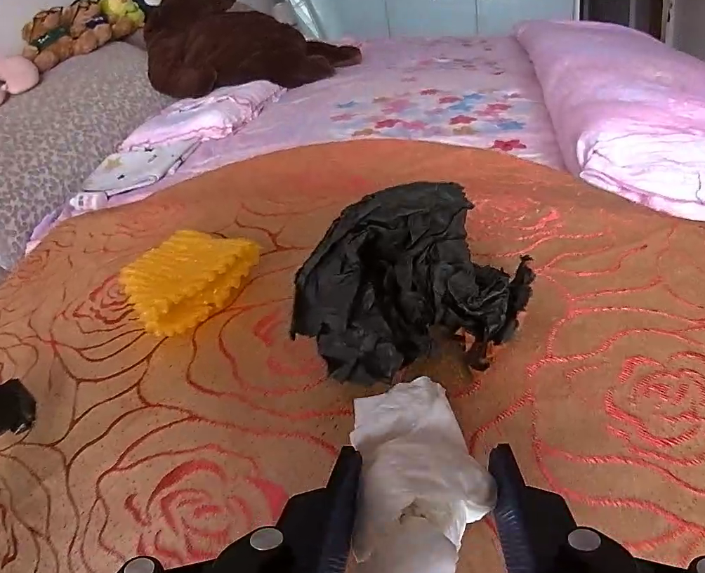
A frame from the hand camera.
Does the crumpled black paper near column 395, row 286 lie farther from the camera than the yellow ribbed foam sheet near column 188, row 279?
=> No
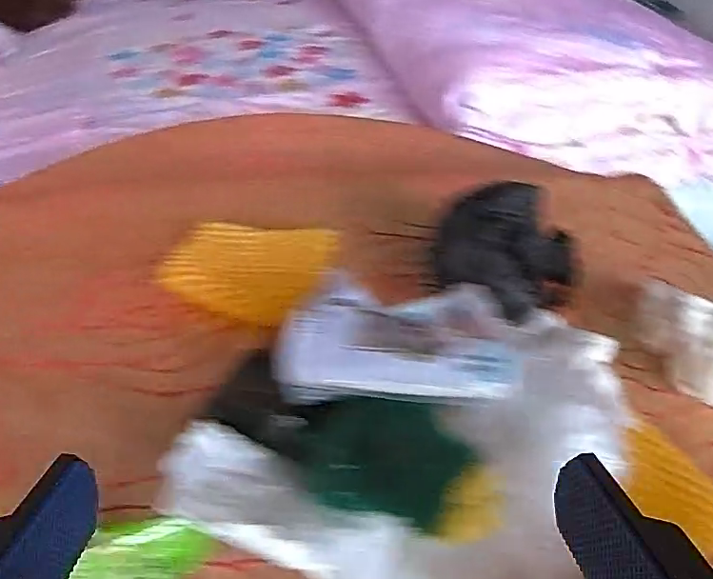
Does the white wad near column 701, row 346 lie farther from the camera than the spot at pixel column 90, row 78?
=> No
